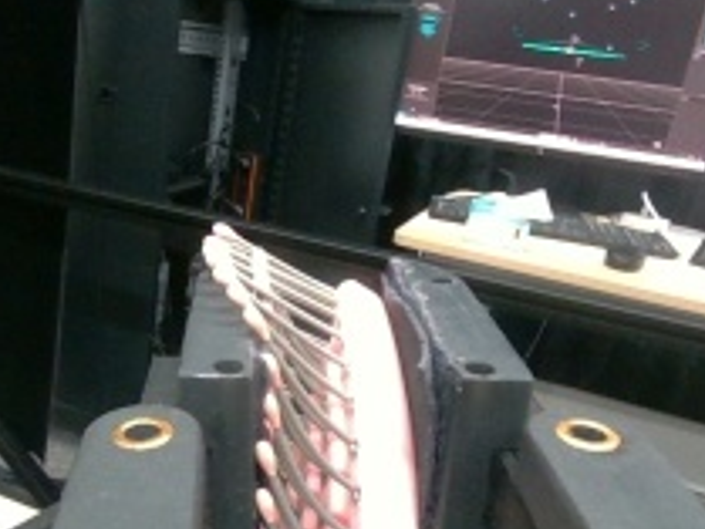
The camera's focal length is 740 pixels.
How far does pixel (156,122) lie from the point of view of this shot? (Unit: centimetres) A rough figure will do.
~148 cm
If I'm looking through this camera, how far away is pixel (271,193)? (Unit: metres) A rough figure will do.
~2.03 m
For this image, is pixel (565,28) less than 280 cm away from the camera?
Yes
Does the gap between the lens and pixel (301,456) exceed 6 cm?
Yes
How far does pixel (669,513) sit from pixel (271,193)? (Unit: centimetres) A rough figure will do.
~199 cm
